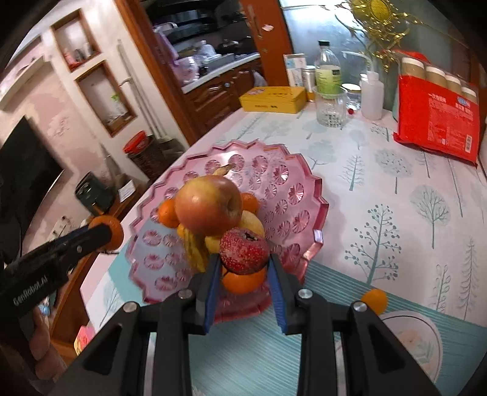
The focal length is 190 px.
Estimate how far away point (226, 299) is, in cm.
17.9
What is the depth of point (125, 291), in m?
0.263
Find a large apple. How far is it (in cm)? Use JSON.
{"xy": [208, 202], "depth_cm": 16.1}
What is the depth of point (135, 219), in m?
0.260
